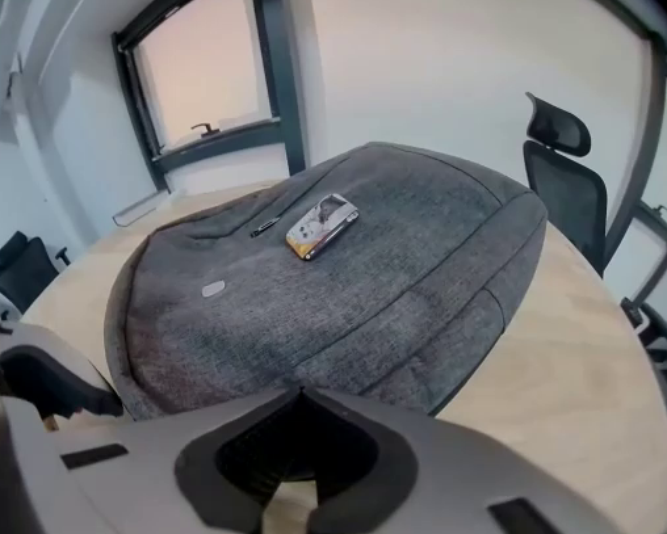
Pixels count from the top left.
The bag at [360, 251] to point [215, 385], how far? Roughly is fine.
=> 146mm
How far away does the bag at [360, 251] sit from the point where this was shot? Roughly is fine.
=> 169mm
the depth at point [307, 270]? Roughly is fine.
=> 169mm
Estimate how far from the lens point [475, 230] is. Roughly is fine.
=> 165mm
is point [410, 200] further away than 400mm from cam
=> No
